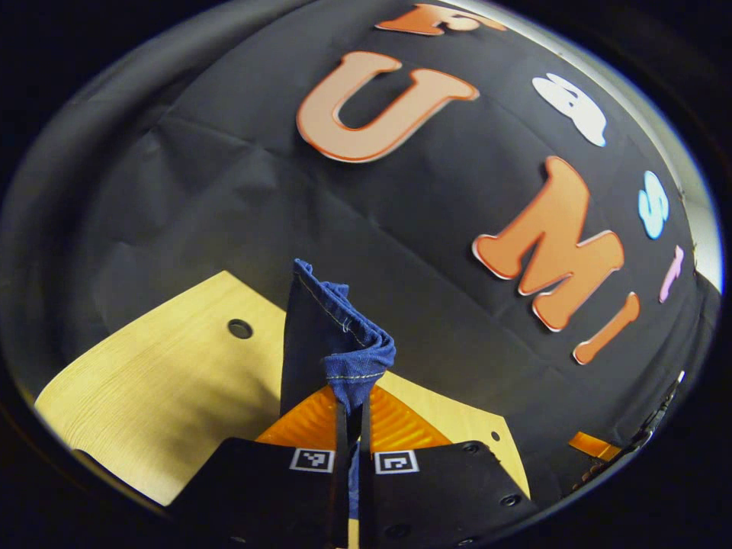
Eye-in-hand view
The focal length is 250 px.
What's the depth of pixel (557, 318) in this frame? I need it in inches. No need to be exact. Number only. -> 19
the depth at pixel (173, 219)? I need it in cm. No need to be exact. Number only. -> 46
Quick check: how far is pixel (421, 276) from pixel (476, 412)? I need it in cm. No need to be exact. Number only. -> 66
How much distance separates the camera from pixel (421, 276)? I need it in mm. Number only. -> 497
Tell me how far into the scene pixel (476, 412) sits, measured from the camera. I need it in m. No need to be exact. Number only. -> 0.69
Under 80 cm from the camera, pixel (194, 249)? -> yes
